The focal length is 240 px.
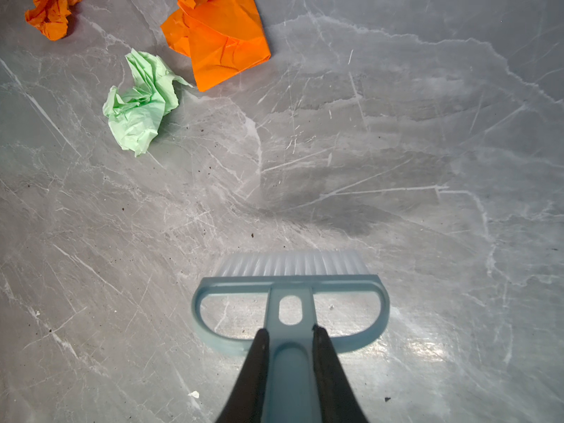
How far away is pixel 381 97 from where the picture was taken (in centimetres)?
19.1

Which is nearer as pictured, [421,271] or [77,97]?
[421,271]

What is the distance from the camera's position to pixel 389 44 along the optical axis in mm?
188

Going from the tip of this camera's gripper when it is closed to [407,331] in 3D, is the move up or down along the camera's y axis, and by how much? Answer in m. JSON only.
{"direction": "down", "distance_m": 0.042}

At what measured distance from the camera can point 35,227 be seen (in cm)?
33.0

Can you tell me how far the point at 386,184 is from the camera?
19.1cm

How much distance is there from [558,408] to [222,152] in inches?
12.51

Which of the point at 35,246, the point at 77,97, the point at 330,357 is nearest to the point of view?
the point at 330,357

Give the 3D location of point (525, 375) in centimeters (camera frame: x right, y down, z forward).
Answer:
(17.3, 10.9, 16.5)

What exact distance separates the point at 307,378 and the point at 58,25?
433 mm

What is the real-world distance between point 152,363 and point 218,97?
27.6cm

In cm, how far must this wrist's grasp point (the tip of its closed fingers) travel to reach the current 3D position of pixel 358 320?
12.8

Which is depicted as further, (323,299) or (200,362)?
(200,362)

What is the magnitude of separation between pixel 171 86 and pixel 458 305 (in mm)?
306

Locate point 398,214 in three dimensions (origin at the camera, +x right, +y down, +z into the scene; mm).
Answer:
(95, 2, 189)

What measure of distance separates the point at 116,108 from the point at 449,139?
298 mm

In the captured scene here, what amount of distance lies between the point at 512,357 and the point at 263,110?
269 millimetres

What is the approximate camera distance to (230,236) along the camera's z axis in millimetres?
238

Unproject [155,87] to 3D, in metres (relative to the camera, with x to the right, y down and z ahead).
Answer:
(-0.129, -0.120, 0.247)

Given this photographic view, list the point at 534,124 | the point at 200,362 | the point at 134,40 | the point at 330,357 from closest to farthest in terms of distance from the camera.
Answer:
1. the point at 330,357
2. the point at 534,124
3. the point at 200,362
4. the point at 134,40

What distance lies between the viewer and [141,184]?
272 mm

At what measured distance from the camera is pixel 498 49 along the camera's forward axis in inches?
6.49

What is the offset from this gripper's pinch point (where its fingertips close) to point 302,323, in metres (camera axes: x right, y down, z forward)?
(0.006, -0.007, -0.003)

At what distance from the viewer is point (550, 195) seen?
15.8 centimetres

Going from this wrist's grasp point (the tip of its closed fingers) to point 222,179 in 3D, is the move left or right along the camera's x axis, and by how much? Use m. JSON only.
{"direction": "left", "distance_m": 0.061}

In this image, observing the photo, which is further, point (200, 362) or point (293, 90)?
point (200, 362)

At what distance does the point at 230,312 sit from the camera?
0.785ft
